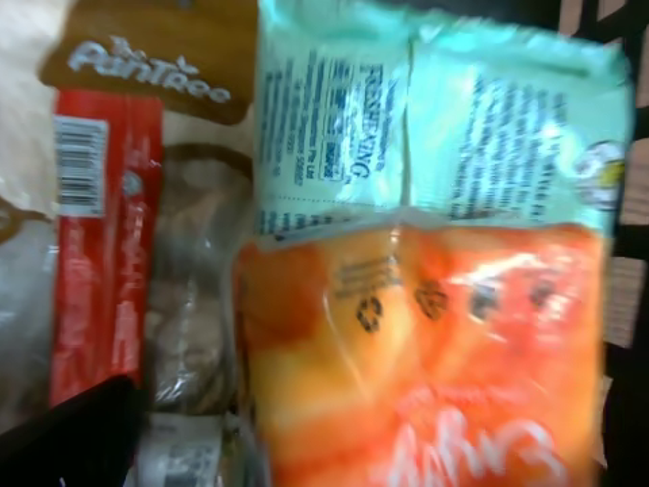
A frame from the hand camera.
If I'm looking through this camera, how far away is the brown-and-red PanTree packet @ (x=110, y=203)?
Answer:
15.4 cm
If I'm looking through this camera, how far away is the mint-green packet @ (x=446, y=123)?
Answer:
7.6 cm
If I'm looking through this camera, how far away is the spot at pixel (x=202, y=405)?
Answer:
16.4 cm
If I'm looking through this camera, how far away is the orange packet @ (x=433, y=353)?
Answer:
6.3 cm
